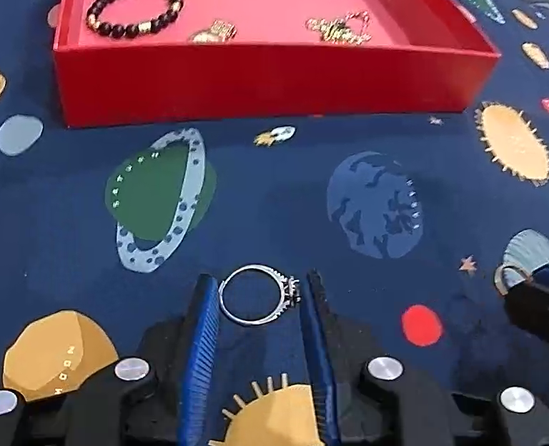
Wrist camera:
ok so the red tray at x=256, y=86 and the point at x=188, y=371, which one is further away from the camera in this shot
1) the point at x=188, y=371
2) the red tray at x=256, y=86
2
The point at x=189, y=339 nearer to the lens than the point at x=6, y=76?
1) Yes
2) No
1
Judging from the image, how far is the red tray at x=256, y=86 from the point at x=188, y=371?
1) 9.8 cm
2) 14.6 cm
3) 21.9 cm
2
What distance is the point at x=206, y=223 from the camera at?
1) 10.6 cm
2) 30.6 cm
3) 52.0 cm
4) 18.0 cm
4
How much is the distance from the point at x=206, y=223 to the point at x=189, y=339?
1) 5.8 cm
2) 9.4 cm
2
